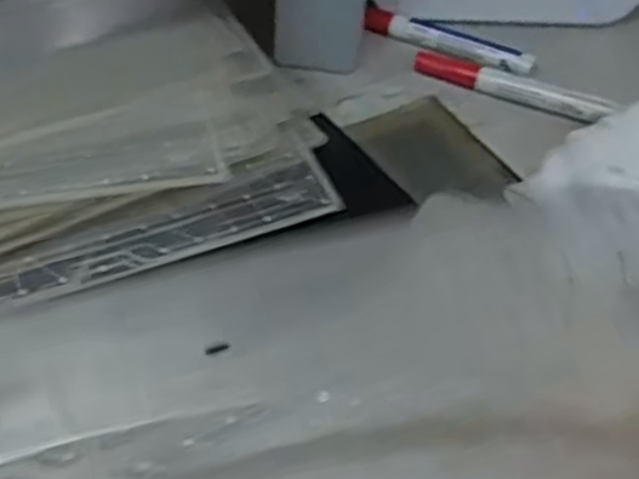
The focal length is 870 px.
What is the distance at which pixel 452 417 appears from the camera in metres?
0.356

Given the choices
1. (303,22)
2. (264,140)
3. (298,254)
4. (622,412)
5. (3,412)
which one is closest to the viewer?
(3,412)

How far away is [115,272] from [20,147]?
76 mm

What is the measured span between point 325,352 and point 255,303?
0.039 m

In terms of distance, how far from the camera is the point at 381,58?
58.8cm

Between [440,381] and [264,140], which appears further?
[264,140]

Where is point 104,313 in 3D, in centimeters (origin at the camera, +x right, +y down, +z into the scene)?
(-9.2, 3.2, 37.4)

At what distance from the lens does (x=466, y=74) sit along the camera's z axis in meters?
0.566

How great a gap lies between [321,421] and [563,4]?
39.4cm

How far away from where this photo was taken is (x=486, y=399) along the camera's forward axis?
0.366 m

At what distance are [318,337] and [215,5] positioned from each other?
235 millimetres

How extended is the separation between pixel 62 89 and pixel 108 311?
13.8cm

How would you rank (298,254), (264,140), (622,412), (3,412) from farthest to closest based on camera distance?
(264,140) → (298,254) → (622,412) → (3,412)

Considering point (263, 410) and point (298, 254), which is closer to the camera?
point (263, 410)

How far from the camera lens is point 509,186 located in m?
0.490

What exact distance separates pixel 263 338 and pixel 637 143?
276 mm

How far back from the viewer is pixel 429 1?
60.8 cm

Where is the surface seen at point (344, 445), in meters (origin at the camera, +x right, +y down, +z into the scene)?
(0.010, 0.080, 0.343)

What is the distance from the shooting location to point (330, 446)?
34.2 centimetres

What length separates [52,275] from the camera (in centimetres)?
41.2

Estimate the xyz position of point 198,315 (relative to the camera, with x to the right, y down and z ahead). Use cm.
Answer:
(-5.3, 3.3, 38.0)

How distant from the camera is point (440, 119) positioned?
21.66 inches
